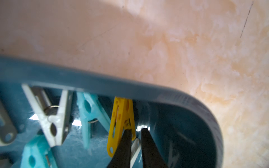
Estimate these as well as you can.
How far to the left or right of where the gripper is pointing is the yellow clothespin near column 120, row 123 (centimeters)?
1.2 cm left
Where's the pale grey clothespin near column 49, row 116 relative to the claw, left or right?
left
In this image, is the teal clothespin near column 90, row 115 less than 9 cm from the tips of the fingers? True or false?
true
